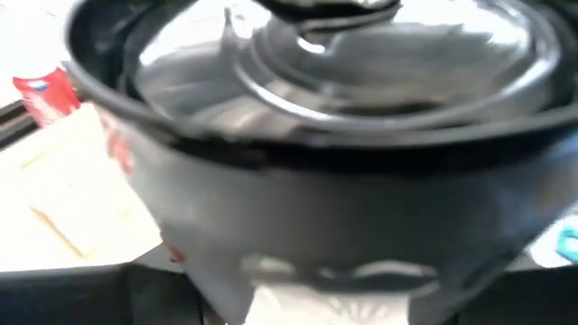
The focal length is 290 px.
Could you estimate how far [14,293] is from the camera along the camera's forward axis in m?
0.04

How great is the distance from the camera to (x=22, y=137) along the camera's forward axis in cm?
48.4

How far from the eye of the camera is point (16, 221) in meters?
0.39

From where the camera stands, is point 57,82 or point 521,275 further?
point 57,82

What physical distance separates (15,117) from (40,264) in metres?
0.30

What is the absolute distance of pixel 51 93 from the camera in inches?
16.50

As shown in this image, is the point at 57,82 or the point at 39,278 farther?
the point at 57,82

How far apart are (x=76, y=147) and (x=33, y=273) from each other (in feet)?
0.94

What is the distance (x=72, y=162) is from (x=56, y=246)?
191 mm

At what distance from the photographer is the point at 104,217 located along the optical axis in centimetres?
37.8

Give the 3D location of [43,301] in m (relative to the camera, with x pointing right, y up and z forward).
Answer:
(-0.031, -0.018, 0.036)

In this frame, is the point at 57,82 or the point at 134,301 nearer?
the point at 134,301

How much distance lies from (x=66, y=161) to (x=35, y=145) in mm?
37

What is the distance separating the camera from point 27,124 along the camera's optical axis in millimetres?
492

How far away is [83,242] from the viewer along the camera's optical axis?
1.192 feet

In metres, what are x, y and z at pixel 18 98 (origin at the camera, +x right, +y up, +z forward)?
(-0.496, 0.116, 0.534)

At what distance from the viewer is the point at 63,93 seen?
0.43 m
